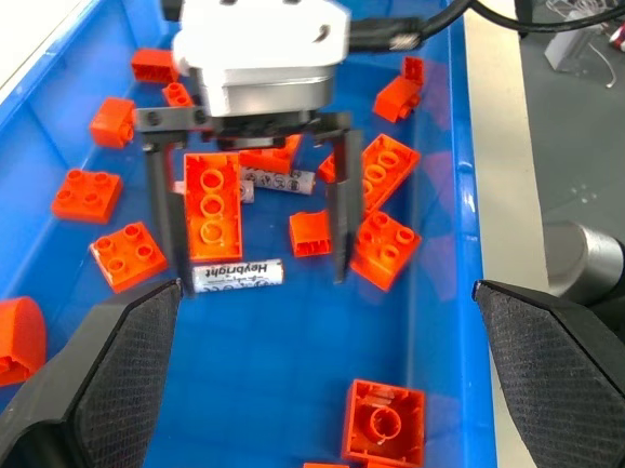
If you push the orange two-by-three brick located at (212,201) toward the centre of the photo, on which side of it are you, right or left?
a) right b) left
b

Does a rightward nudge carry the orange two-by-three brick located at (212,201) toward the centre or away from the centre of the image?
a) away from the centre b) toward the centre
b

